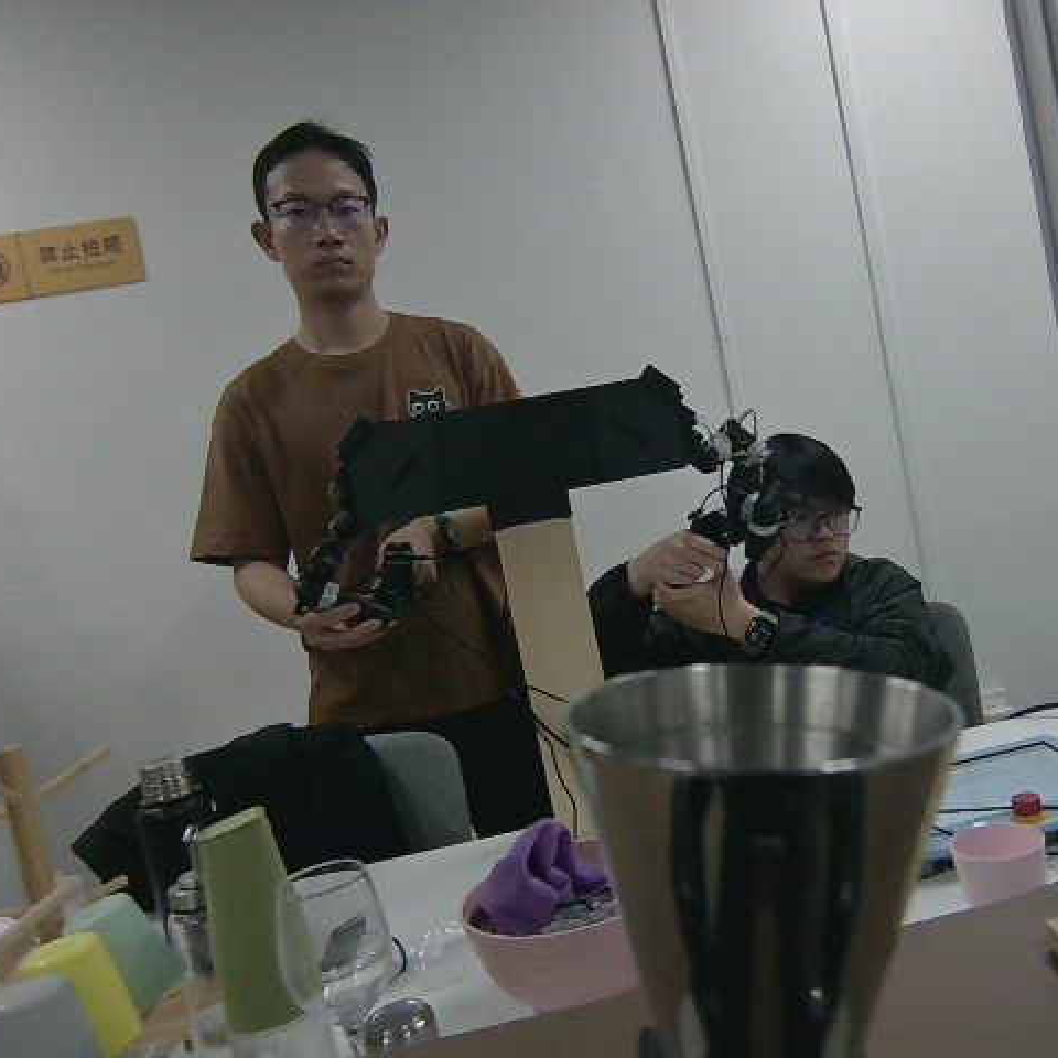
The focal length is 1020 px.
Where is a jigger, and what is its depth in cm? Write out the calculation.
Location: (759, 794)
Opposite edges: (605, 860), (918, 860)
Size in pixels = 918 - 605 = 313 px
Actual size: about 5.8 cm
Distance = focal length * actual size / size in pixels = 1020 * 5.8 / 313 = 18.9 cm
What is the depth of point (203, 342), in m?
2.424
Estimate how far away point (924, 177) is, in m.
2.697
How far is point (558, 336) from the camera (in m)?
2.566
